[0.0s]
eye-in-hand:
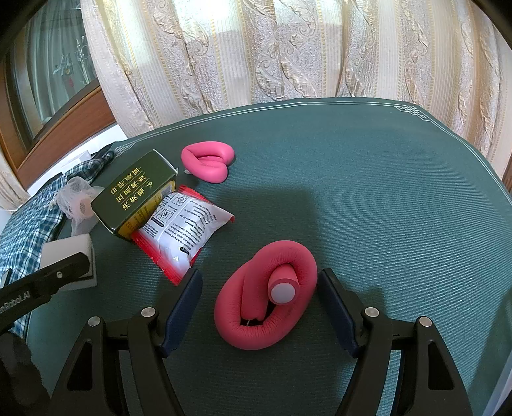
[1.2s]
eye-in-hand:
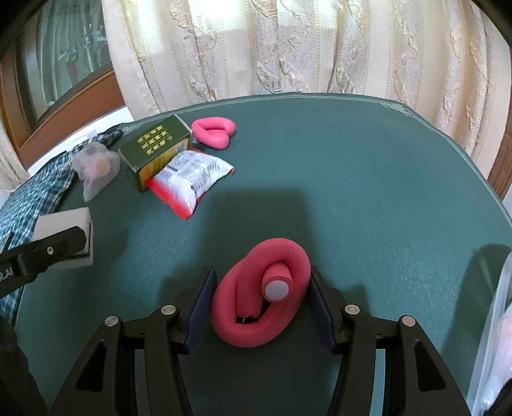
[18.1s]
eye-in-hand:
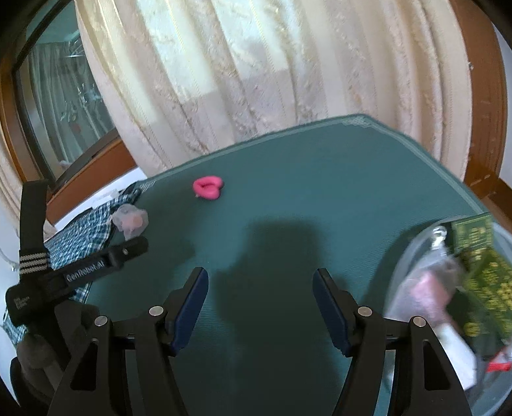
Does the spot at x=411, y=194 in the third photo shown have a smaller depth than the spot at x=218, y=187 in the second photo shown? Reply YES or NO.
NO
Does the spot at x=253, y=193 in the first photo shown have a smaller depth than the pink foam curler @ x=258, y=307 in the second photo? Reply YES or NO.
NO
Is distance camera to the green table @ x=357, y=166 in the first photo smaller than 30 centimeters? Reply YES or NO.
YES
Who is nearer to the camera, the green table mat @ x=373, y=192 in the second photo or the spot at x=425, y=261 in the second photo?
the spot at x=425, y=261 in the second photo
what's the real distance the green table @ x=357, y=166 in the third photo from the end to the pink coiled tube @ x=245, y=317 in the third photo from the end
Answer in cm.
18.6 centimeters
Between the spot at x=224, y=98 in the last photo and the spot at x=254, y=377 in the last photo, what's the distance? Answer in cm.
57.8 centimeters
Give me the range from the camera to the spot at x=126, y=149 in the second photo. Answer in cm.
15.1 centimeters
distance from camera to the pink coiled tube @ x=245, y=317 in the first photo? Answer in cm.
9.8 centimeters
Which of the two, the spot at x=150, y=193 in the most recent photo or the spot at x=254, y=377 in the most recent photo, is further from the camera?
the spot at x=150, y=193 in the most recent photo
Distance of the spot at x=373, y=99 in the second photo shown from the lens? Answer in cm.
40.1 centimeters
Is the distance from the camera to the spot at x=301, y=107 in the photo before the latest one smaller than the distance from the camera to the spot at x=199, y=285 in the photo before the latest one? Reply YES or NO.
NO
